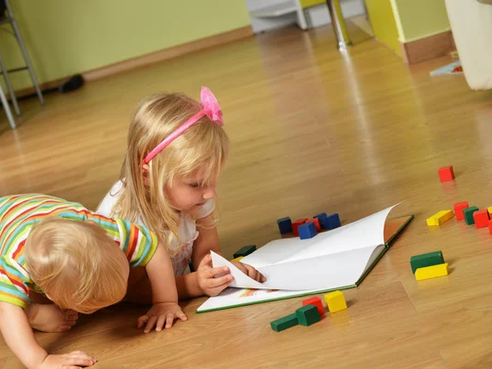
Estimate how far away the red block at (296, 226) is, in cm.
269.1
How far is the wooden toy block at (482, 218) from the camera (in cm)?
238.2
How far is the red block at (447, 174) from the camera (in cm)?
269.8
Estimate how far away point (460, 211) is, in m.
2.462
